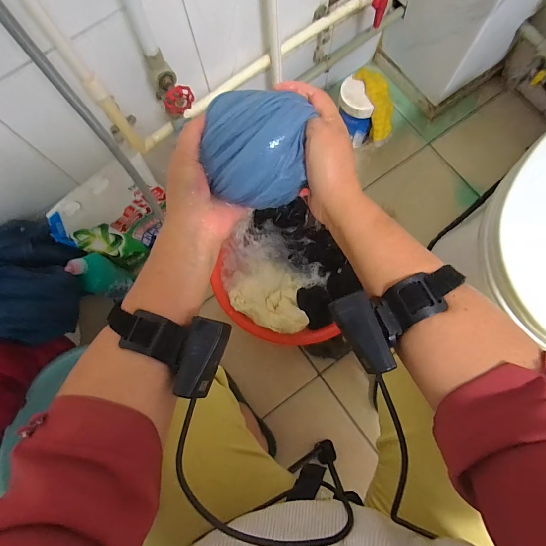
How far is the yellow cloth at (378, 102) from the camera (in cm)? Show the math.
Edge pixels: (365, 67), (384, 140)
Real span ≈ 17.6 cm
Span in pixels = √((384 − 365)² + (140 − 67)²) = 75 px
Focal length ≈ 330 px
Depth = focal length × real span ÷ span in pixels = 330 × 17.6 ÷ 75 = 77.4 cm
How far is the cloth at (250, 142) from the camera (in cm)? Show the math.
Edge pixels: (257, 90), (257, 209)
Real span ≈ 12.0 cm
Span in pixels = 209 − 90 = 119 px
Depth = focal length × real span ÷ span in pixels = 330 × 12.0 ÷ 119 = 33.3 cm
